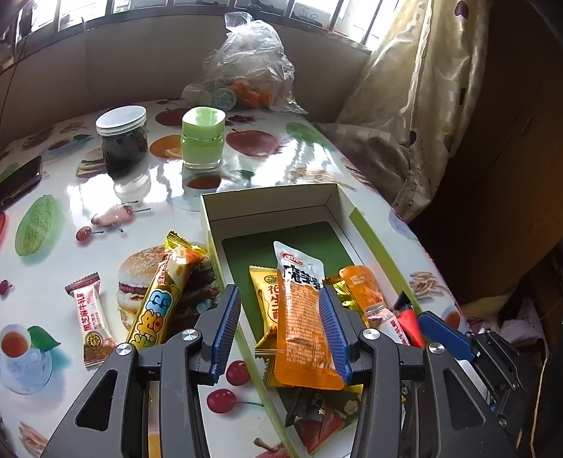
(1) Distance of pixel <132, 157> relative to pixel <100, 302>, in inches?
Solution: ~7.5 inches
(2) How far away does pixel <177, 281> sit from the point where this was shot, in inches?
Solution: ~5.8 inches
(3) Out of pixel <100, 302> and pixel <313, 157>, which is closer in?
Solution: pixel <100, 302>
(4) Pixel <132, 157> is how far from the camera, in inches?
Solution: ~9.3 inches
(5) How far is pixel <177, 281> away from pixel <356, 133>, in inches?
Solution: ~22.9 inches
